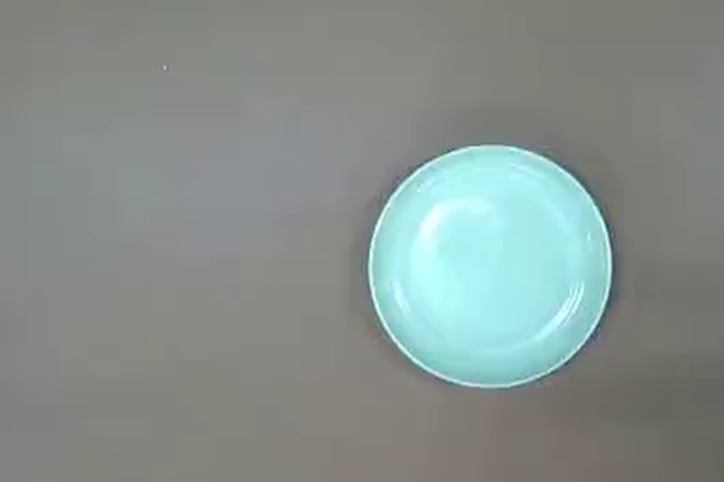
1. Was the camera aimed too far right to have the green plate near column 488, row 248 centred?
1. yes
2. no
2. no
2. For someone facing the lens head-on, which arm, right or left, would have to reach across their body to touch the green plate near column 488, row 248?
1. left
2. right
2. right
